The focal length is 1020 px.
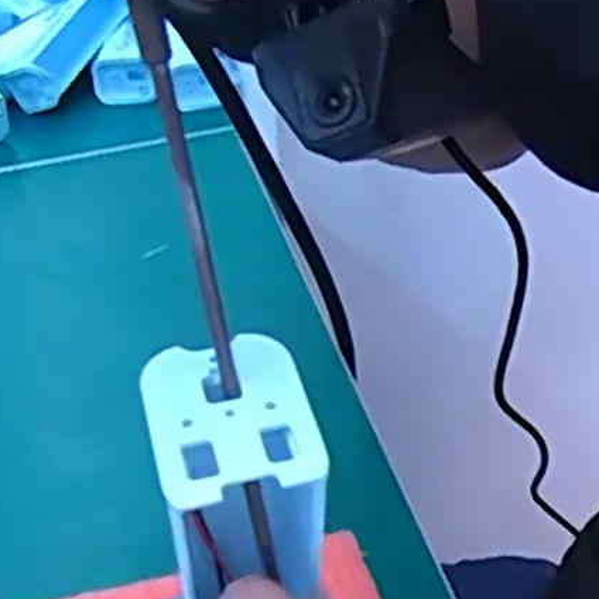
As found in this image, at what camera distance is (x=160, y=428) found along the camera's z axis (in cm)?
16.0

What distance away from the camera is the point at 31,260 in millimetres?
486

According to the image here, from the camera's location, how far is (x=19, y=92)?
23.22 inches

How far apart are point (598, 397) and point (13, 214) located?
482 millimetres

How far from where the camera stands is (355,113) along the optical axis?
20.6cm

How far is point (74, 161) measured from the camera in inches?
21.79

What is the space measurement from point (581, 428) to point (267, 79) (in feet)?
2.087

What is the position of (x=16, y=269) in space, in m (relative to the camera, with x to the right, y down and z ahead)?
(-0.136, -0.015, 0.483)

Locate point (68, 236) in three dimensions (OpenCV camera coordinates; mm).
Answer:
(-114, -31, 499)

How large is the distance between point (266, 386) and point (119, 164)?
40.6cm

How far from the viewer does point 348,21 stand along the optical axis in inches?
8.14

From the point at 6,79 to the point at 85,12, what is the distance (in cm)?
6.3

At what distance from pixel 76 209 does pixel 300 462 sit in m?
0.387

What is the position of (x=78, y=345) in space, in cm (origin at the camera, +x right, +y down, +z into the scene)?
(-9.4, 2.0, 42.9)

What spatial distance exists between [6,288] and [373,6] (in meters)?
0.311

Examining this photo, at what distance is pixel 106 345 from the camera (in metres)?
0.426

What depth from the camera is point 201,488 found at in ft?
0.499

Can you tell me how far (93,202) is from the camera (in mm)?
524
